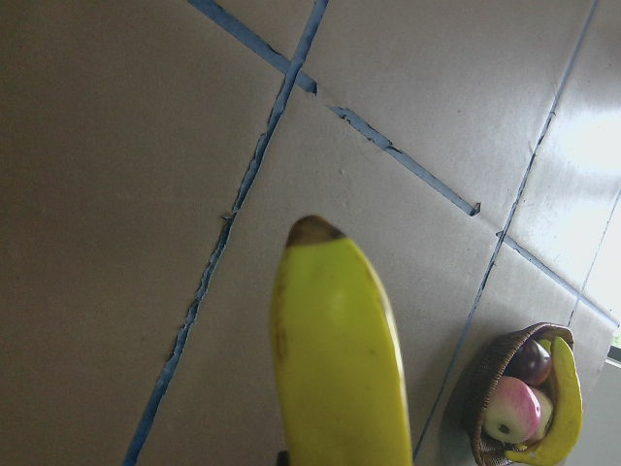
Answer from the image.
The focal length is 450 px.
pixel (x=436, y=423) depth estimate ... 23 in
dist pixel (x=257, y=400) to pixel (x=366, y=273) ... 11 in
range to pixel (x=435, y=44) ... 16 in
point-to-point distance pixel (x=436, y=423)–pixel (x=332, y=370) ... 22 in
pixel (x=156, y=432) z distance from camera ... 12 in
